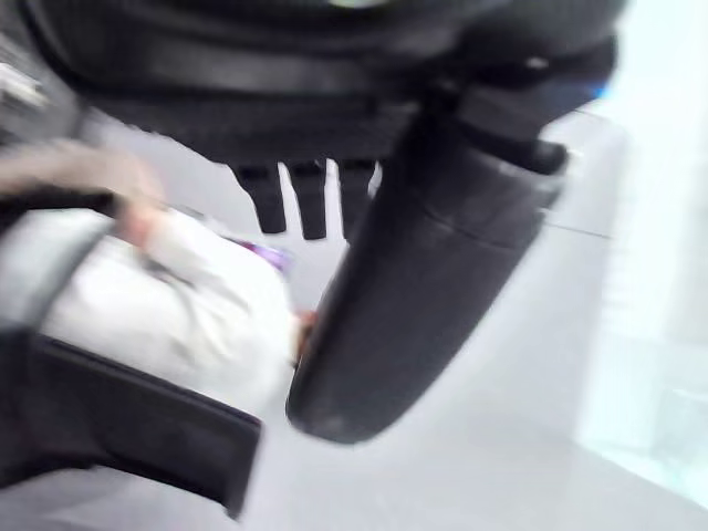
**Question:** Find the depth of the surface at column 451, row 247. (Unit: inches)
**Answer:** About 3 in.

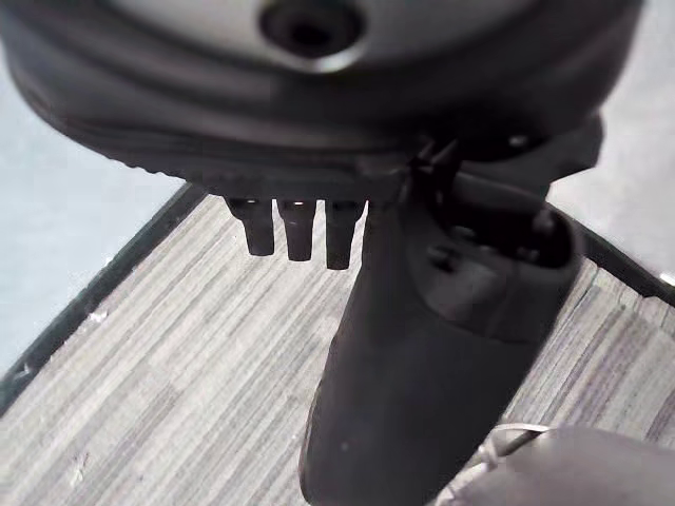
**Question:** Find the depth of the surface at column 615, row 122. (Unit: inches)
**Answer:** About 17 in.

